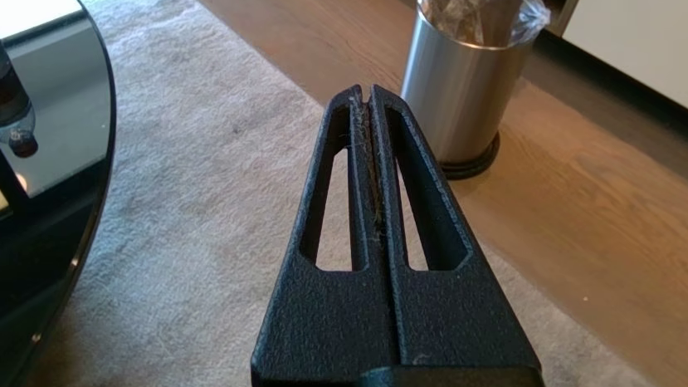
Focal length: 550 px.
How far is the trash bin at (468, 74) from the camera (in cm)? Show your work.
True span ≈ 18.0 cm
Endpoints: (410, 51), (511, 91)
Apparent span = √((511 - 410)² + (91 - 51)²) = 109 px
Depth = focal length · true span / apparent span = 550 · 18.0 / 109 = 90.8 cm
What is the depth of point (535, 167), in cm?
105.3
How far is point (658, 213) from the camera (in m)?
0.989
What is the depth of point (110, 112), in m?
0.504
